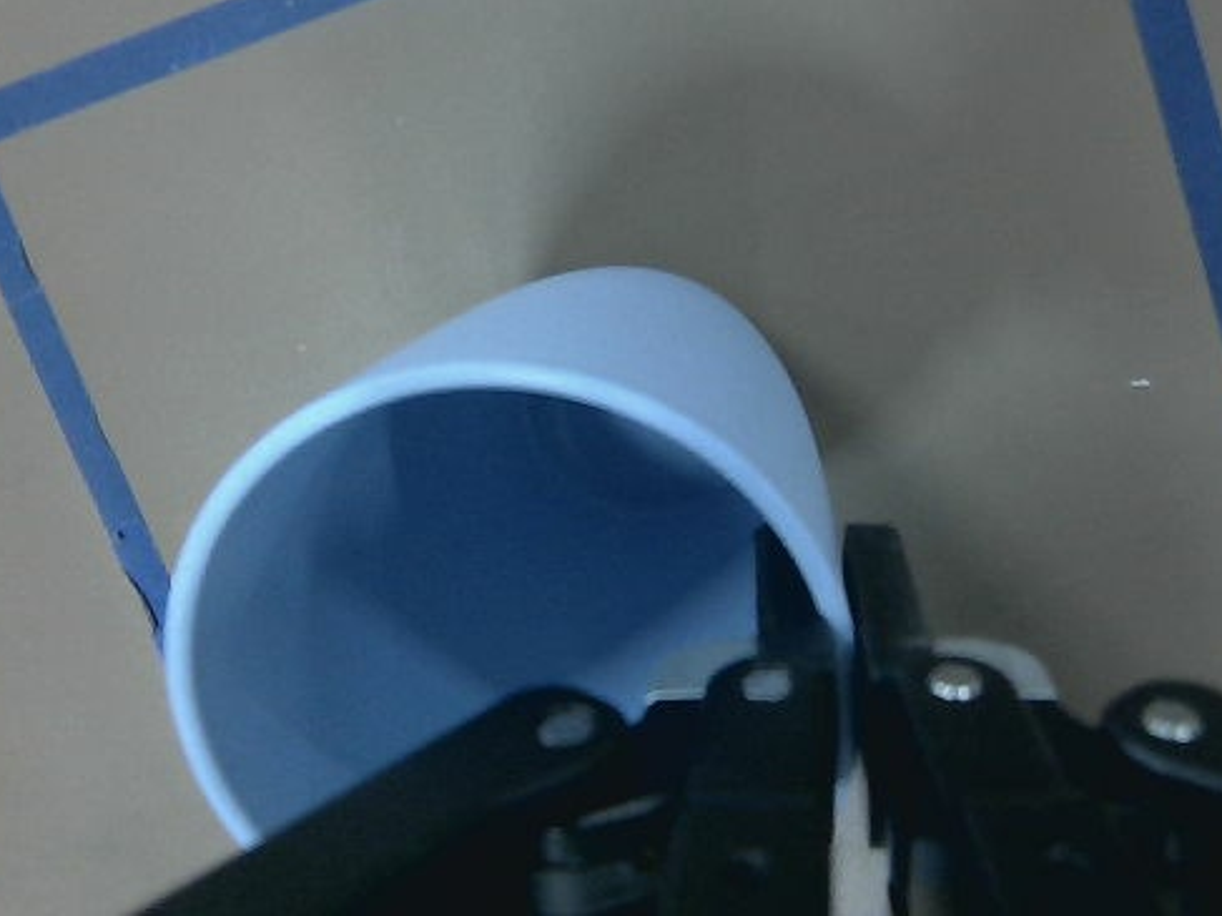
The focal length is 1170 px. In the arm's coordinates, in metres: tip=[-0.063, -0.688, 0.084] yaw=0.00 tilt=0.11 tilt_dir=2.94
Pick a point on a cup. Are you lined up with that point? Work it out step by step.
Cup: at (530, 503)
Going straight down, the gripper lands at: (833, 594)
Gap right in the picture ≈ -0.060 m
Gap up in the picture ≈ -0.008 m (as if seen from straight overhead; perspective puts the point's pixel above the landing spot)
Picture right, in the arm's axes = (cos(yaw), sin(yaw)) = (cos(0.00), sin(0.00)) = (1.000, 0.000)
Picture up, in the arm's axes = (-sin(yaw), cos(yaw)) = (0.000, 1.000)
Move = gap right × picture right + gap up × picture up = -0.060 × (1.000, 0.000) + (-0.008) × (0.000, 1.000) = (-0.060, -0.008) m
Goal = tip + move = (-0.063, -0.688) + (-0.060, -0.008) = (-0.123, -0.696) m
Distance to move = √((-0.060)² + (-0.008)²) = 0.061 m
Lined up (within 0.02 m)? 0.061 ≥ 0.02, so no
